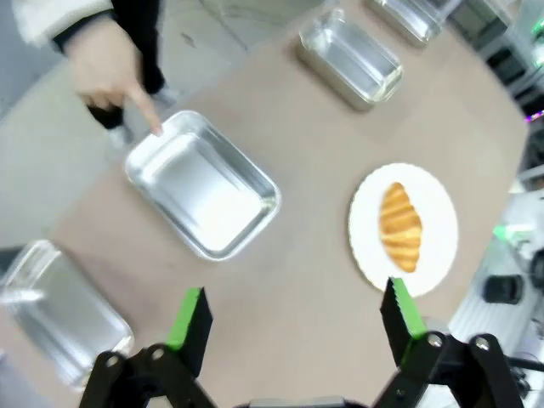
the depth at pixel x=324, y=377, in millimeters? 416 millimeters
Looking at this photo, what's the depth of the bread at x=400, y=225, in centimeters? 43.9 centimeters
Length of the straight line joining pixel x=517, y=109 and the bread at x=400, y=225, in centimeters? 62.4 centimeters
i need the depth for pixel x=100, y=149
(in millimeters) 1262 millimeters
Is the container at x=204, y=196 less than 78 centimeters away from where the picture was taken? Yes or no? yes
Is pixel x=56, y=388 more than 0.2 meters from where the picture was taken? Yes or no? yes
